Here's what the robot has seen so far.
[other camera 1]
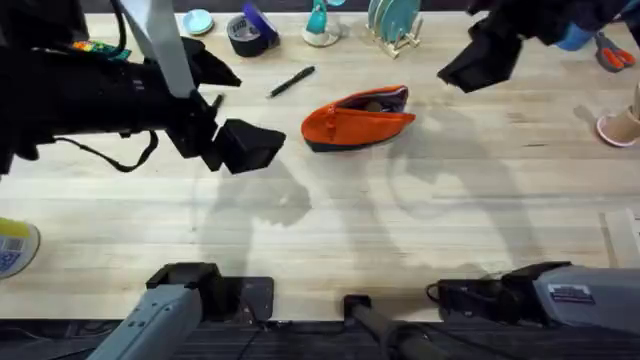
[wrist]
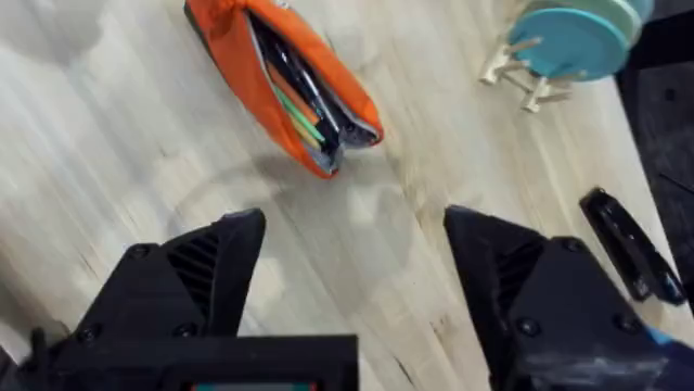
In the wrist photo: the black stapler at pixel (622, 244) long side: 171 mm
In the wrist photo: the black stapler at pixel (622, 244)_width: 58 mm
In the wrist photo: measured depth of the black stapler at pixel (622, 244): 527 mm
